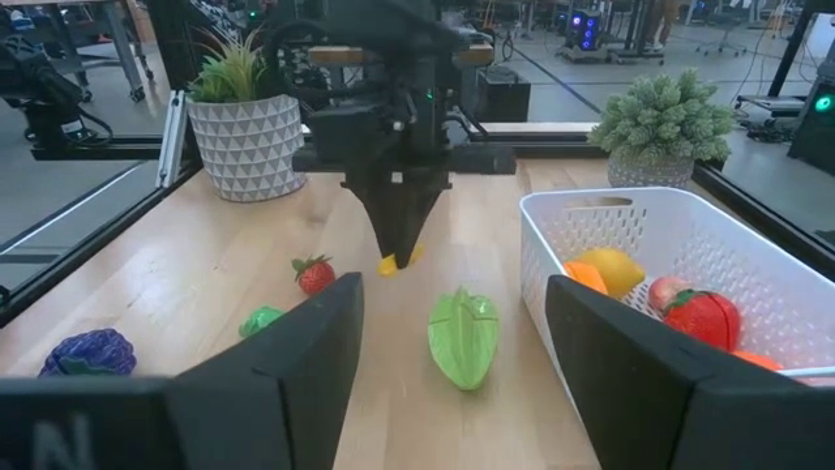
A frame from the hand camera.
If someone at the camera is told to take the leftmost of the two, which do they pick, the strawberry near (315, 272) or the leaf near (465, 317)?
the strawberry
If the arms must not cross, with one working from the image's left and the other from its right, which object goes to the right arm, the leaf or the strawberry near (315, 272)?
the leaf
